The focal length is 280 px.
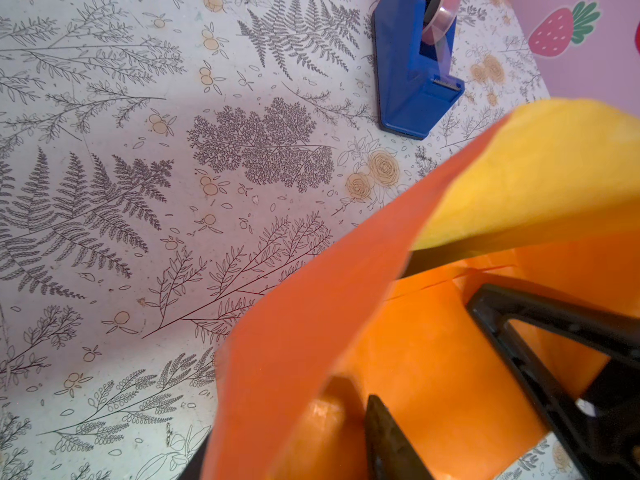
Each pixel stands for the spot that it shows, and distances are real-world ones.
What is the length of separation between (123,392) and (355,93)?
328mm

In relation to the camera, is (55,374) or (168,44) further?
(168,44)

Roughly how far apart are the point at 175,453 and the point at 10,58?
28.4 cm

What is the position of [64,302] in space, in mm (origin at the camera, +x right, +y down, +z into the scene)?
(-167, 38, 169)

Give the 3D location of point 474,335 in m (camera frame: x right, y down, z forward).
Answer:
(0.069, 0.040, 0.126)

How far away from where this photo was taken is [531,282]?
0.424 ft

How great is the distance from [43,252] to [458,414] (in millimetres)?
253

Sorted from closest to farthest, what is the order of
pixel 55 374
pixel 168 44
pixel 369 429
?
pixel 369 429
pixel 55 374
pixel 168 44

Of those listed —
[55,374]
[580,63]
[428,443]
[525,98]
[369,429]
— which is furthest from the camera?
[580,63]

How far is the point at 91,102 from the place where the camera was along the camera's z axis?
0.672ft

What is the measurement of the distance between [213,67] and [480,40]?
40.6 cm

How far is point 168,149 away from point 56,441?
196 mm

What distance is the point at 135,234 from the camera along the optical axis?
7.67 inches

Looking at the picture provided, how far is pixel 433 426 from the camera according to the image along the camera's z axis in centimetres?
11.1

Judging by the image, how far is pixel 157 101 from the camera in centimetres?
22.5

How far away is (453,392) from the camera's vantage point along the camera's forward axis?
11.6 cm

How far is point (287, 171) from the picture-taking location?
0.26 m

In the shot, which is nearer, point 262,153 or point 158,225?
point 158,225

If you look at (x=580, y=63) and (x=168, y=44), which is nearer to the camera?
(x=168, y=44)

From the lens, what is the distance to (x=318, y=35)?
31.2 cm

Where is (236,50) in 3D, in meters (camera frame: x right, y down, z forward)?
(-0.081, -0.168, 0.266)

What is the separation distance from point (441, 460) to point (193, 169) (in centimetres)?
23.4

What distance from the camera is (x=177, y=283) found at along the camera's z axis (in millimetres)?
198
